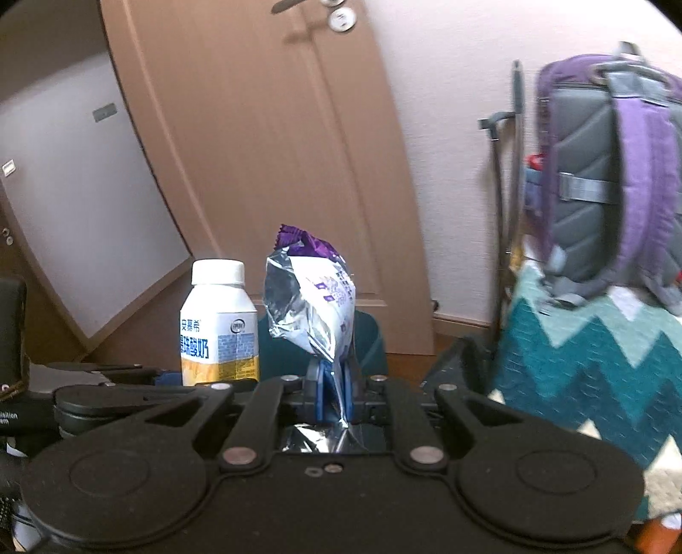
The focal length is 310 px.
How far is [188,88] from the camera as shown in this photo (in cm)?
67.7

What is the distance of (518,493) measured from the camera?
40mm

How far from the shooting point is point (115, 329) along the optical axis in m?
1.790

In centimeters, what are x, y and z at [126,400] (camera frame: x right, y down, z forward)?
(-9.6, 5.0, 11.6)

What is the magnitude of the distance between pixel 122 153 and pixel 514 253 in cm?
224.3

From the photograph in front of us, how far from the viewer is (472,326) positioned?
92.5cm

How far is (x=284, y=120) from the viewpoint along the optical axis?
67.1 centimetres

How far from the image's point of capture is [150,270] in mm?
1971

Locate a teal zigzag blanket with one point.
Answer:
(597, 362)

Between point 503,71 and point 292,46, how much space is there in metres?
0.454

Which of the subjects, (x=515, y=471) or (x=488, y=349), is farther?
(x=488, y=349)

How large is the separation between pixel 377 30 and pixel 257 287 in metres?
0.862

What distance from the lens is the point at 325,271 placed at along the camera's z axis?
143mm

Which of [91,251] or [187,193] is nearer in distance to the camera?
[187,193]

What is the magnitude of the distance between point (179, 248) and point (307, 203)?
1721 millimetres

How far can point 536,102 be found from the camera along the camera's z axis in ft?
1.512

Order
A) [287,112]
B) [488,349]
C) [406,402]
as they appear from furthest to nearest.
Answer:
1. [488,349]
2. [287,112]
3. [406,402]

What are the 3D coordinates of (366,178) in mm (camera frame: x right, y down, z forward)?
(73, -259, 696)
